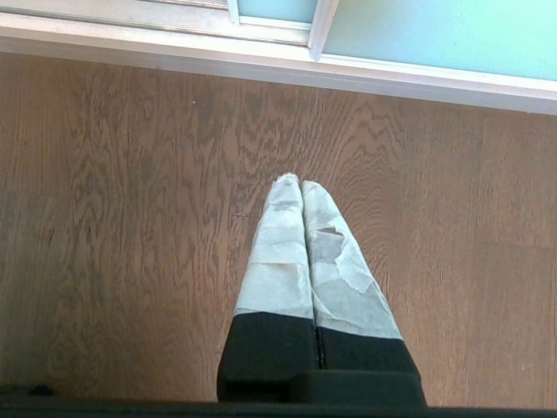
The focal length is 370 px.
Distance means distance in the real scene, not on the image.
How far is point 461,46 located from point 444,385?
51.3cm

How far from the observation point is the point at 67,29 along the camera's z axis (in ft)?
1.74

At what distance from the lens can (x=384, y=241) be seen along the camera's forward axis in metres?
0.61

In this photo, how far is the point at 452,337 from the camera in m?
0.62

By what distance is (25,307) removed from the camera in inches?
22.73

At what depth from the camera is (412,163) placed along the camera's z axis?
62.0 centimetres

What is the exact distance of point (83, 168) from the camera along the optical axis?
0.59 meters

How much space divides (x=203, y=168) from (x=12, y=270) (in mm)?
348

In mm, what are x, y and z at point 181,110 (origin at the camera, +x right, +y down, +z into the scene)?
(-159, -160, 604)

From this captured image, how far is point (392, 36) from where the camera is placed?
18.73 inches

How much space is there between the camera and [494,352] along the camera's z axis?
2.042 feet

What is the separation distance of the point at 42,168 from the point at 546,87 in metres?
0.78

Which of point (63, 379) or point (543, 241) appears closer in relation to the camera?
point (63, 379)

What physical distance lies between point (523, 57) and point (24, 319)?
0.81 meters

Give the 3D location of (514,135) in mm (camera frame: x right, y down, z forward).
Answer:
(391, -122, 631)

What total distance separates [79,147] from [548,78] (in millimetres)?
714

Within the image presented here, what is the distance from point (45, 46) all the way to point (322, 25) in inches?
17.13

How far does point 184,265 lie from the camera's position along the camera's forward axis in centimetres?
59.5

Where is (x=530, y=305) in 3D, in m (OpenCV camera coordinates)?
(0.416, 0.160, 0.629)
